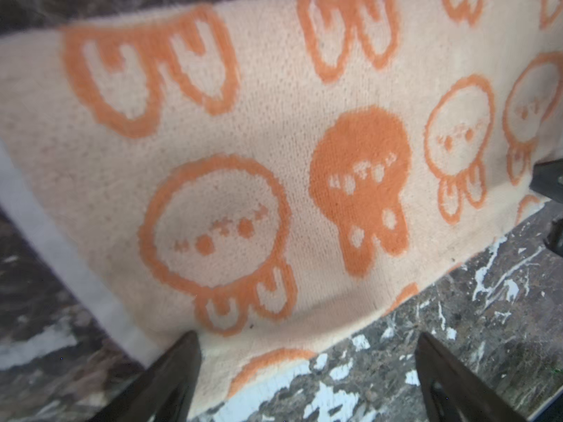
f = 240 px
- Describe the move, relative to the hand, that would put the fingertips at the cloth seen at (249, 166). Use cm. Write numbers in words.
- Two centimetres left / six centimetres up / two centimetres forward
